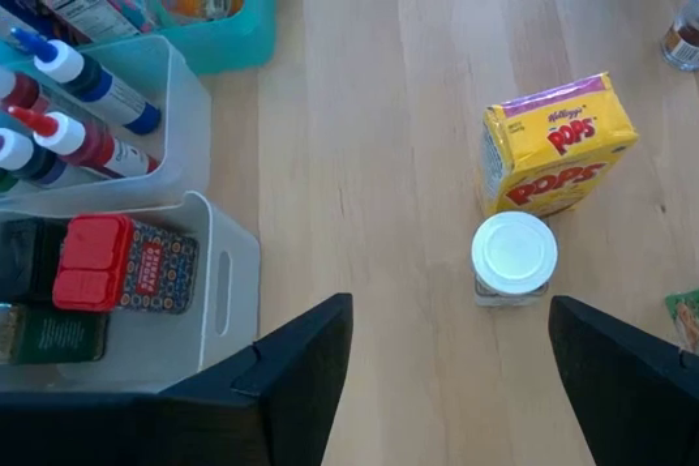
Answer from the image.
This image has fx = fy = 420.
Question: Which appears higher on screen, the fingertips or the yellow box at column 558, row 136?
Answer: the yellow box at column 558, row 136

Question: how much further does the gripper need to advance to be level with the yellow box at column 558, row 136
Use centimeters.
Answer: 12.4

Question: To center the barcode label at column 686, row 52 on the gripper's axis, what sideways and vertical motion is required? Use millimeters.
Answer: right by 206, up by 81

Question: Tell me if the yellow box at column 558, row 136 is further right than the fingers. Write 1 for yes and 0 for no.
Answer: 1

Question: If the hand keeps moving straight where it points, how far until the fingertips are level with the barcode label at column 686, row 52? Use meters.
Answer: 0.263

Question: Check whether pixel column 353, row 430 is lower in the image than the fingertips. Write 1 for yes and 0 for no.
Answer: 1

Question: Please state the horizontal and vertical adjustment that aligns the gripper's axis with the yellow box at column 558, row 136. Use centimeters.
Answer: right by 6.5, up by 3.1

